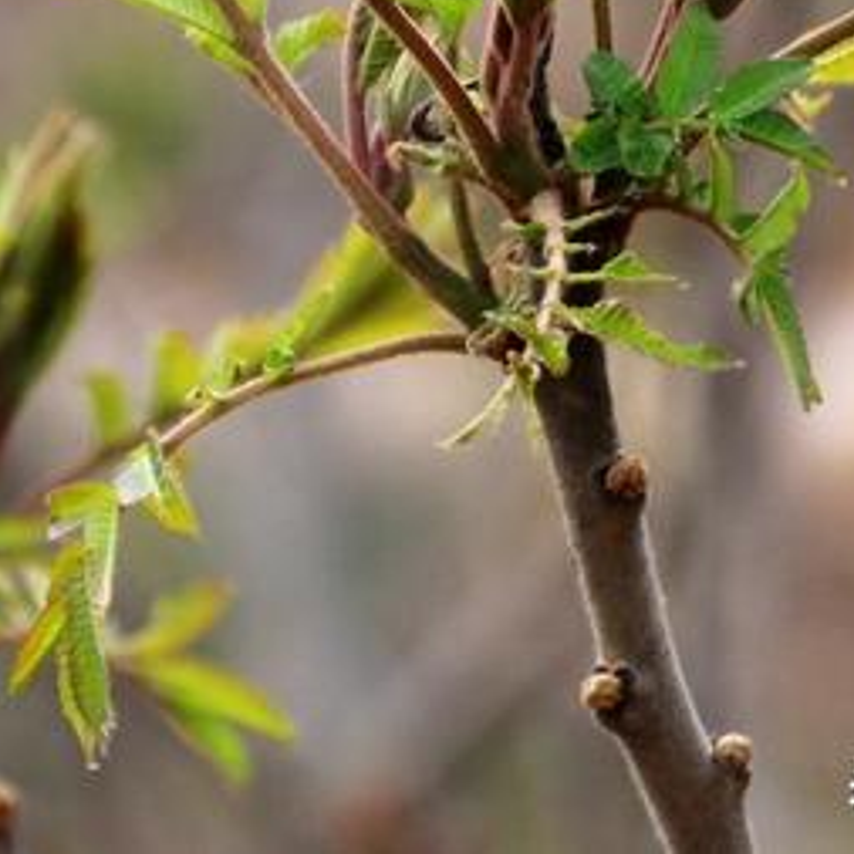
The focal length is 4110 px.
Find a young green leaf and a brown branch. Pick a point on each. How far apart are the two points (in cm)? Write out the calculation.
Young green leaf: at (646, 339), depth ~ 57.4 cm
Brown branch: at (251, 396), depth ~ 59.5 cm
Gap in the image plane ~ 5.6 cm
Depth gap = 59.5 - 57.4 = 2.1 cm
Total distance = sqrt(gap in the image plane**2 + depth gap**2) = sqrt(5.6**2 + 2.1**2) = 6.0 cm
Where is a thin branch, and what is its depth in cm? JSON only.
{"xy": [288, 89], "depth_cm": 59.9}
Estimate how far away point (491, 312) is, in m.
0.579
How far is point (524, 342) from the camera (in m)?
0.578
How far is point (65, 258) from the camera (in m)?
0.775
